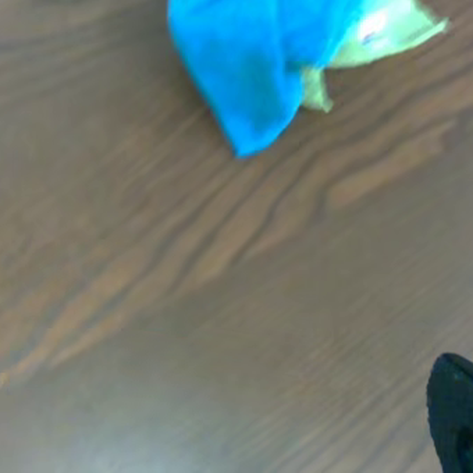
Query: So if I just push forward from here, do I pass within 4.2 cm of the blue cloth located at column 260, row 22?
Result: no
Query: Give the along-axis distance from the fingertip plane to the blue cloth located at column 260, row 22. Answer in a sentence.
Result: The remaining forward travel before the fingers are even with the blue cloth located at column 260, row 22 is 26.3 cm.
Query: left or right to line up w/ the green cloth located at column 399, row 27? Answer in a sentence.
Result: To reach the green cloth located at column 399, row 27, the hand has to go right.
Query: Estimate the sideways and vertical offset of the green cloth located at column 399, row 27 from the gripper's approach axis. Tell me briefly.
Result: The gripper should go 14.9 cm right and 6.3 cm up.
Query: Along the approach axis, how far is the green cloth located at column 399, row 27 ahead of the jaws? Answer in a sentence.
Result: For the fingertips to be even with the green cloth located at column 399, row 27, the arm must advance 30.9 cm.
